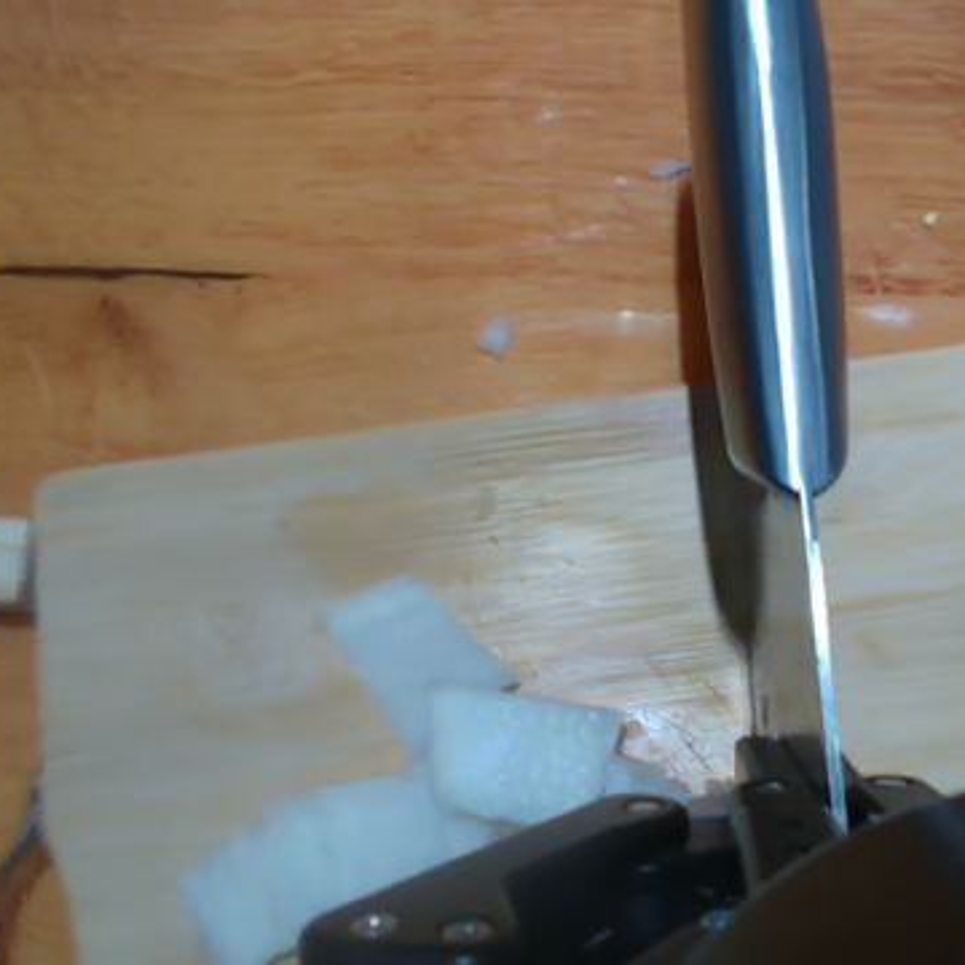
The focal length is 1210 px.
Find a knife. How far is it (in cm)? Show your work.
Pixel: (757, 41)
Opposite edges: (725, 417), (845, 410)
Span in the image = √((845 - 725)² + (417 - 410)²) = 120 px
True span ≈ 1.8 cm
Distance = focal length · true span / span in the image = 1210 · 1.8 / 120 = 18.1 cm
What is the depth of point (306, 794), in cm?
24.7
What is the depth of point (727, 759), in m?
0.250
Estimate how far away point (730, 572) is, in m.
0.260
